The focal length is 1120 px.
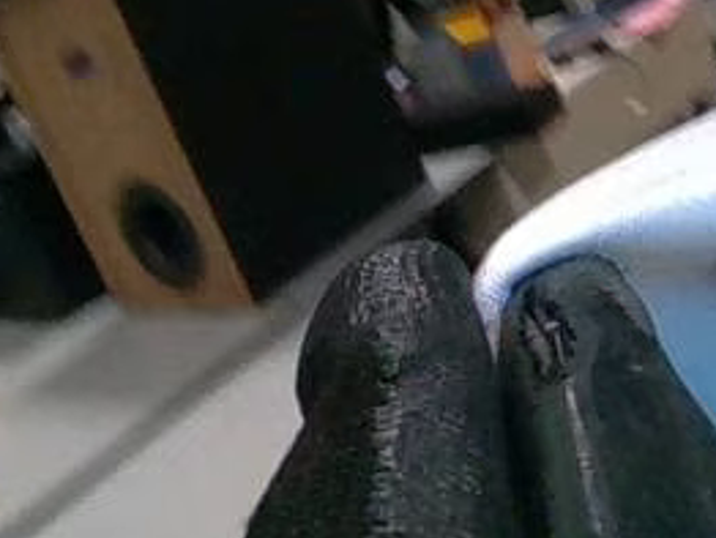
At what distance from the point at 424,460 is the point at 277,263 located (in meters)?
0.896

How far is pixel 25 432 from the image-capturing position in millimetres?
916

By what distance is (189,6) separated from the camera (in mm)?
901

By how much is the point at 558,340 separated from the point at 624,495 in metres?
0.016

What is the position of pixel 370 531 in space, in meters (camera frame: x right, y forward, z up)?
(0.001, 0.062, -0.014)

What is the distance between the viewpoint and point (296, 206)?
3.196 feet

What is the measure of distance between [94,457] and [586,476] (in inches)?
31.31

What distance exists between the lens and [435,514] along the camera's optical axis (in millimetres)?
62

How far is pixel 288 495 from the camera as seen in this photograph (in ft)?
0.222

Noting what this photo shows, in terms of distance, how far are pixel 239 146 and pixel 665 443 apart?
882 millimetres

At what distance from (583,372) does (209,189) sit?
33.70 inches

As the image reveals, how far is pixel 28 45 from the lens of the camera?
96.6 cm

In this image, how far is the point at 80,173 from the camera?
101.4 cm

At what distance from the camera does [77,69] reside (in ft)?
3.074

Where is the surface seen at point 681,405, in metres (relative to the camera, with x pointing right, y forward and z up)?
(0.020, 0.070, -0.009)

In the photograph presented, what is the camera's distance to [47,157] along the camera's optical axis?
3.401ft

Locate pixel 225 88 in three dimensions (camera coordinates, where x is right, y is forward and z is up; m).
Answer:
(-0.110, 0.924, 0.150)
